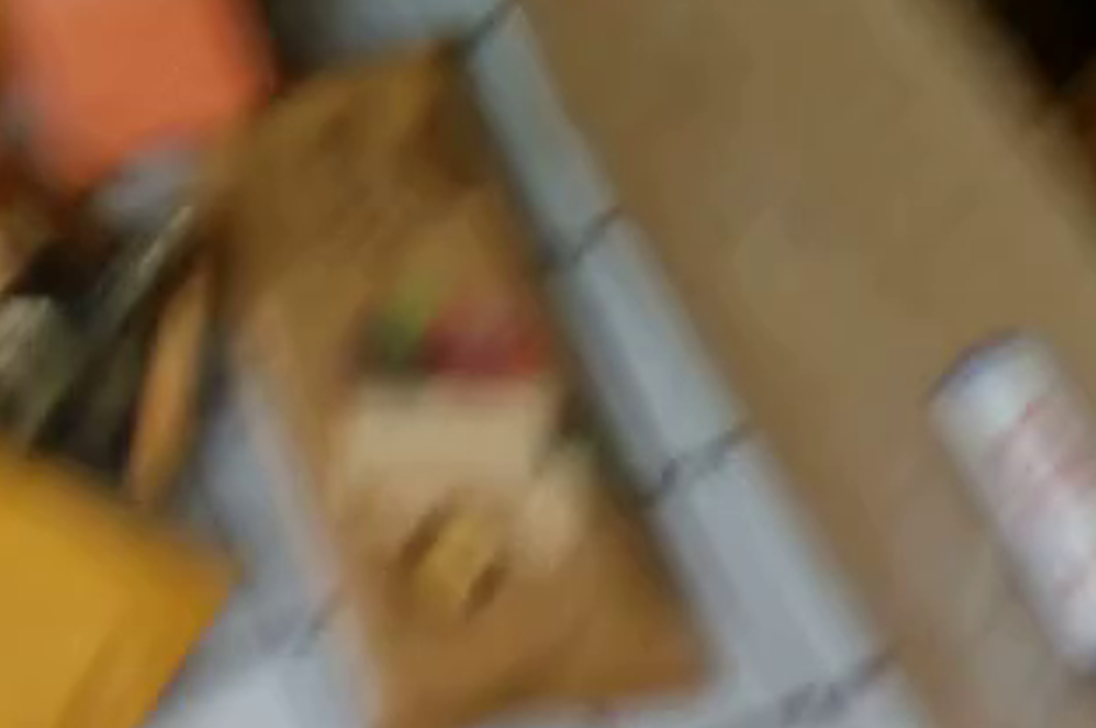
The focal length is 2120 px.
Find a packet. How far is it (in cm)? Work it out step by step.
Pixel: (505, 582)
Opposite edges: (332, 79), (543, 710)
Size in pixels = sqrt((543 - 332)^2 + (710 - 79)^2) = 665 px
Actual size ≈ 12.0 cm
Depth = focal length * actual size / size in pixels = 2120 * 12.0 / 665 = 38.3 cm
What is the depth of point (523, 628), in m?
0.370
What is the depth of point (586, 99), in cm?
37.9
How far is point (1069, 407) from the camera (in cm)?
23.1
